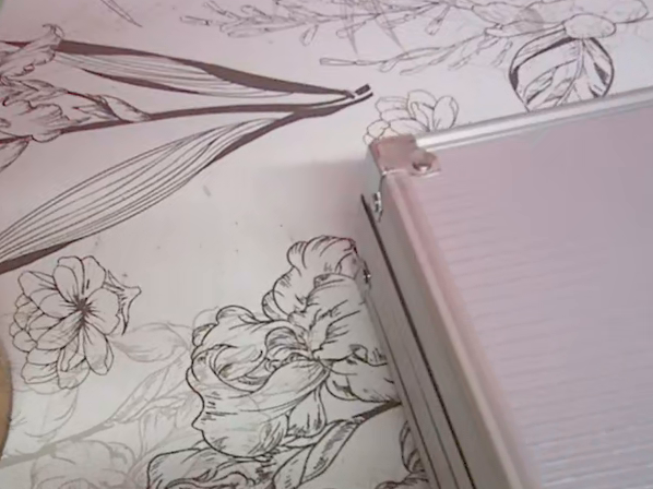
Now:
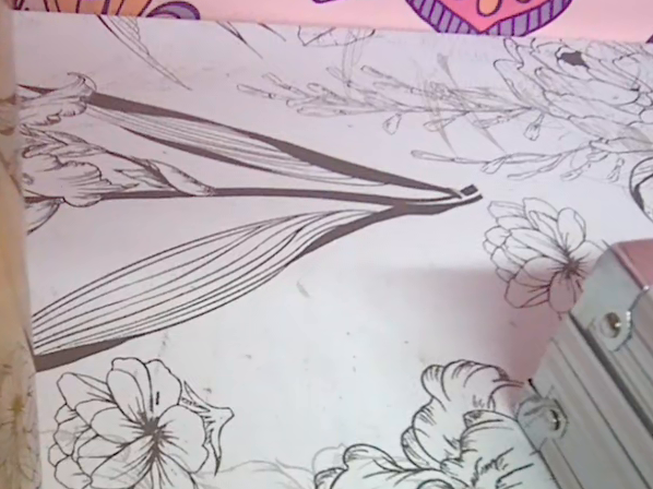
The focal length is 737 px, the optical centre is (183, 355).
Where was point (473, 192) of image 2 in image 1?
[365, 91]
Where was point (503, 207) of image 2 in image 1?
[389, 102]
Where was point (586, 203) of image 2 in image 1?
[465, 89]
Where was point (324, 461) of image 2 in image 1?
[202, 319]
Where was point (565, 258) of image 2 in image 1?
hidden
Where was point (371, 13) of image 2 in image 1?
out of view
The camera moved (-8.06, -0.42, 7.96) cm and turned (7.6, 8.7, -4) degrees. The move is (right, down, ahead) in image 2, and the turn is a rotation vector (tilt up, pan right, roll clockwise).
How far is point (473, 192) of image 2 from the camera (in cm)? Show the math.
Same point in image 1: (365, 91)
Lens distortion: small, but non-square pixels can throw off triangulation
Depth by eye ≈ 30.6 cm
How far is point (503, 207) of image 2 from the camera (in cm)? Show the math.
Same point in image 1: (389, 102)
Lens distortion: small, but non-square pixels can throw off triangulation
Depth by eye ≈ 30.1 cm
